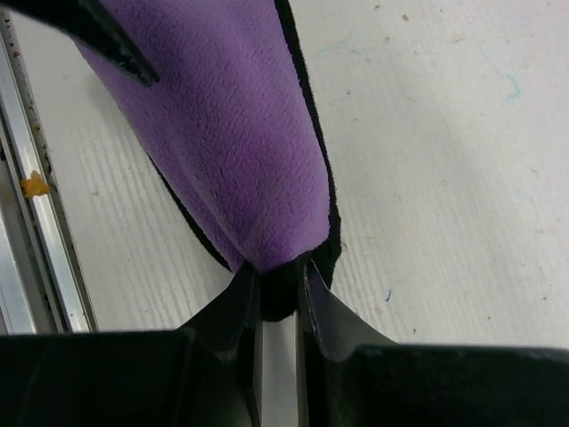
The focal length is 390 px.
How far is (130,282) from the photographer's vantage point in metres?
0.171

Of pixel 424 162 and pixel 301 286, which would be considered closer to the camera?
pixel 301 286

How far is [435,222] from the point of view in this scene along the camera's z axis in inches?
7.27

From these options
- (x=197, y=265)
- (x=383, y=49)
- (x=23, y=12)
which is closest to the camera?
(x=23, y=12)

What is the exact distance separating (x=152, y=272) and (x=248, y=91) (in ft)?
0.302

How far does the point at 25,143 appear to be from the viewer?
18.3 cm

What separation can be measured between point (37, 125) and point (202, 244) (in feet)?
0.322

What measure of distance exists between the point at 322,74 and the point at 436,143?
0.214 feet

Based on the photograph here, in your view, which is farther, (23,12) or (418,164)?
(418,164)

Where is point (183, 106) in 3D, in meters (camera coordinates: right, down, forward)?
(-0.034, -0.036, 0.130)

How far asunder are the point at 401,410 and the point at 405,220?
162mm

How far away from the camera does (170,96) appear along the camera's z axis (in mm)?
132

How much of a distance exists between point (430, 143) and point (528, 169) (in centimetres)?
5.2

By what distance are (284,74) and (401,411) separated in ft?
0.419

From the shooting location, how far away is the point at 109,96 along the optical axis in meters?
0.183

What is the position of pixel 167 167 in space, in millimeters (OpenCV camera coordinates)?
(-44, -17, 145)

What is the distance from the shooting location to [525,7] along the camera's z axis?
0.206 meters

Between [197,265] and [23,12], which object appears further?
[197,265]

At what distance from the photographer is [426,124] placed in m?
0.192

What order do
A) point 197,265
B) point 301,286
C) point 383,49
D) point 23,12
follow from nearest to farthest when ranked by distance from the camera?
point 23,12 → point 301,286 → point 197,265 → point 383,49

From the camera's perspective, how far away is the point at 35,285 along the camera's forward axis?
0.558ft

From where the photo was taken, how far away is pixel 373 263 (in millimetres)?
180

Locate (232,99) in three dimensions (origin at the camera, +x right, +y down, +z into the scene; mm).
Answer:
(-17, -37, 128)
